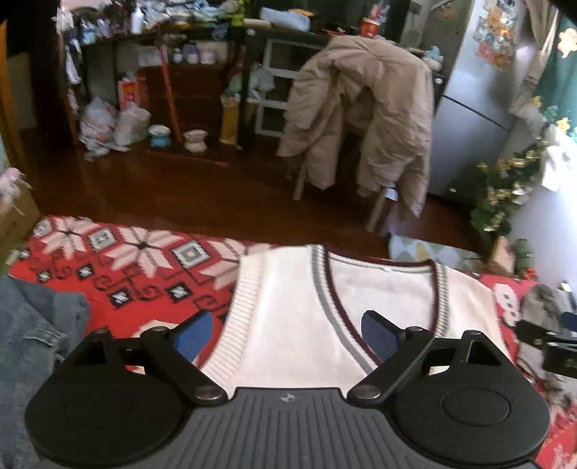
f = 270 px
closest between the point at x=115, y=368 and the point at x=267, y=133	the point at x=115, y=368
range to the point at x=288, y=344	247 millimeters
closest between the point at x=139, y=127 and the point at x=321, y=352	the point at x=321, y=352
